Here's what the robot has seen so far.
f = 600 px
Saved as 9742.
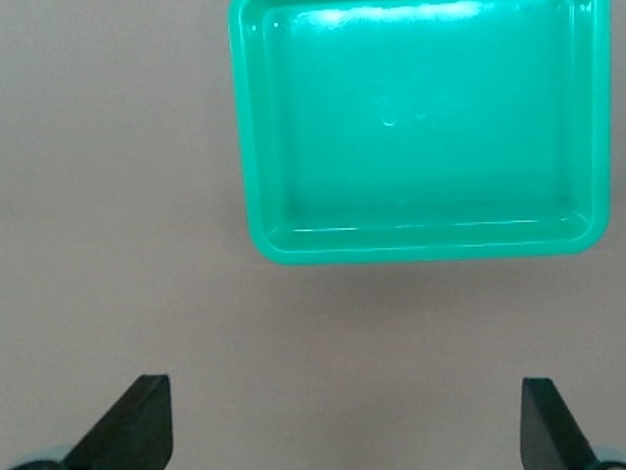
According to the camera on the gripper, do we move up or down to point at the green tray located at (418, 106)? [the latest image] up
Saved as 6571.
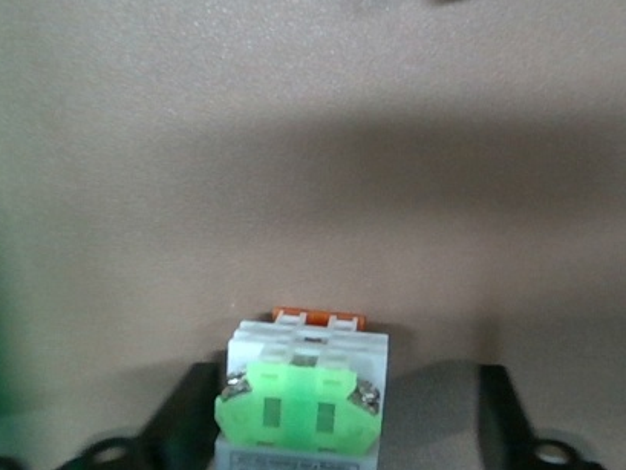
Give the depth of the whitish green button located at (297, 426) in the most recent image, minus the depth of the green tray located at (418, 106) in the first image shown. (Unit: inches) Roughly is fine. -17
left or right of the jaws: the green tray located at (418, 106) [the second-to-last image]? right
